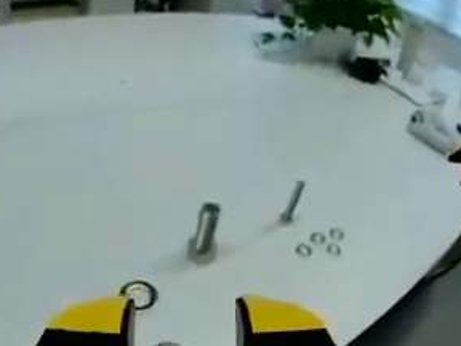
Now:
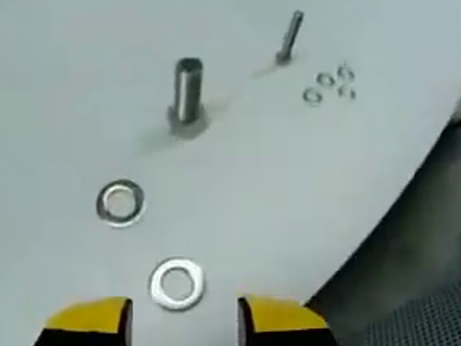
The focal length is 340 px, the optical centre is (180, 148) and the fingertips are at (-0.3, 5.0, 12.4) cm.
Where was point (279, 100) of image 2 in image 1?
[277, 250]
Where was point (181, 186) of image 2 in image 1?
[189, 298]
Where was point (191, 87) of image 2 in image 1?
[209, 225]
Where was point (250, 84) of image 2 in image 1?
[255, 234]
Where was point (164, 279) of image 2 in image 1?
out of view
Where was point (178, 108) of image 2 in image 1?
[197, 240]
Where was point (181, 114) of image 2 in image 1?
[198, 245]
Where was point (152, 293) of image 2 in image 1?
out of view
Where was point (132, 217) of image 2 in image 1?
[145, 308]
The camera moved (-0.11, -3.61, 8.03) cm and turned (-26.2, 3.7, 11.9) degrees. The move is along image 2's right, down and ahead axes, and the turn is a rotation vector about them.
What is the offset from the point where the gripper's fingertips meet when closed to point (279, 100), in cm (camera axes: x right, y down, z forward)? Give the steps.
Match in image 1: (277, 250)
Lens distortion: too large to triangulate
Estimated depth ≈ 29.1 cm
Right of the camera ≈ 8.8 cm
Down from the camera ≈ -4.3 cm
Offset = (right, down, depth) - fingertips = (8.8, -4.3, 29.1) - (-0.3, 5.0, 12.4) = (9.1, -9.3, 16.7) cm
Would closing now pinch that exact spot? no
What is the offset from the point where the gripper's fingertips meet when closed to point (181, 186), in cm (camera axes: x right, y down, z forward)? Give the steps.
Match in image 1: (189, 298)
Lens distortion: too large to triangulate
Estimated depth ≈ 24.9 cm
Right of the camera = (x - centre x) * depth / focal length = (181 - 180) * 24.9 / 340 = 0.1 cm
Down from the camera = (y - centre y) * depth / focal length = (186 - 148) * 24.9 / 340 = 2.8 cm
Offset = (right, down, depth) - fingertips = (0.1, 2.8, 24.9) - (-0.3, 5.0, 12.4) = (0.4, -2.2, 12.5) cm
Would closing now pinch that exact spot? no
